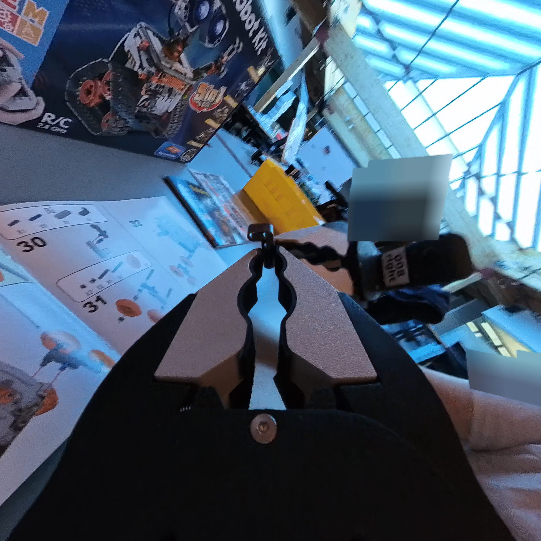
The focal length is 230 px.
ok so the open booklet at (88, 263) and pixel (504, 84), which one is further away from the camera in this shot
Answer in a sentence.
Of the open booklet at (88, 263) and pixel (504, 84), the more distant from the viewpoint is pixel (504, 84).

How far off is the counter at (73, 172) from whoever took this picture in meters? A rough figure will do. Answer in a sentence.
The counter at (73, 172) lies at roughly 0.20 m from the camera.

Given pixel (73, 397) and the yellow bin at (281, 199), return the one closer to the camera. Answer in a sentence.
Of the two, pixel (73, 397) and the yellow bin at (281, 199), the one nearest the camera is pixel (73, 397).

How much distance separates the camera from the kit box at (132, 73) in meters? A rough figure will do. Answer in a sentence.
The depth at the kit box at (132, 73) is 0.21 m.

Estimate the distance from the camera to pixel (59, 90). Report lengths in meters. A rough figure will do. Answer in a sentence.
From the lens, pixel (59, 90) is about 0.18 m away.

